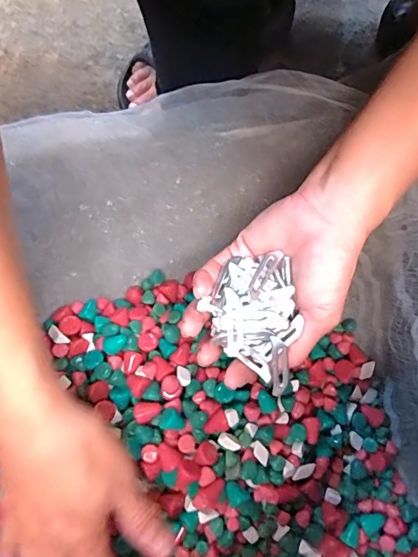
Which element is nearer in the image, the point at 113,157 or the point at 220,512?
the point at 220,512

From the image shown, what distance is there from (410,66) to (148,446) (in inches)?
11.49

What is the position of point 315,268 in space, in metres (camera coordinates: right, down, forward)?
(0.065, -0.007, 0.258)

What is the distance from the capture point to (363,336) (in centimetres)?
34.5

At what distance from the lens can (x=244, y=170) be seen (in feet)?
1.171

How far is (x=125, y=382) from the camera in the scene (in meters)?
0.307

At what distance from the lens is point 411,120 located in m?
0.251

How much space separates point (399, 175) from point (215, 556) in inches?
10.61

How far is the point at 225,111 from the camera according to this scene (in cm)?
36.5

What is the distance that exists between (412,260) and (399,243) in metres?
0.018

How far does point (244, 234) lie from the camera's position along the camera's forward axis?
0.287 m

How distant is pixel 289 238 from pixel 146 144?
16.1 centimetres

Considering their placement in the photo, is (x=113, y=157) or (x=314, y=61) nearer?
(x=113, y=157)

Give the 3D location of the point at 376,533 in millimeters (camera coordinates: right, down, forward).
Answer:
(121, 181, 312)

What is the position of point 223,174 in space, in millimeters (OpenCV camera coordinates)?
(13, -87, 356)

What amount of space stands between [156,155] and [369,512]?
31.7cm

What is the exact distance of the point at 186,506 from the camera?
29.5 centimetres

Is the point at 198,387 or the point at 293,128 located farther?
the point at 293,128

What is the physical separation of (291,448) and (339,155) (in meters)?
0.201

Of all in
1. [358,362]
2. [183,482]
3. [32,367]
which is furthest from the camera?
[358,362]

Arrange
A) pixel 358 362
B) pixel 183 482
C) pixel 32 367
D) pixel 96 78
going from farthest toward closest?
pixel 96 78
pixel 358 362
pixel 183 482
pixel 32 367

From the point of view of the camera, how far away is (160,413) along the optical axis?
0.293 meters

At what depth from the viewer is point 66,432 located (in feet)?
0.793
